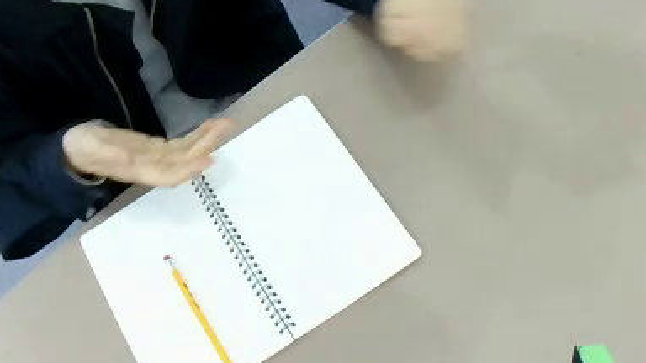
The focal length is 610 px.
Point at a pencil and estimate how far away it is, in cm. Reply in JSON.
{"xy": [211, 335], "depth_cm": 54.1}
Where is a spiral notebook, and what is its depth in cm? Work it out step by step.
Position in the image: (281, 234)
Endpoints: (121, 331), (364, 175)
Size in the image = √((364 − 121)² + (331 − 175)²) = 289 px
True size ≈ 28.2 cm
Depth = focal length × true size ÷ size in the image = 610 × 28.2 ÷ 289 = 59.5 cm
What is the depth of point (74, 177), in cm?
53.1
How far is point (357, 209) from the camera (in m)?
0.574
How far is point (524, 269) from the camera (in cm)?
54.0
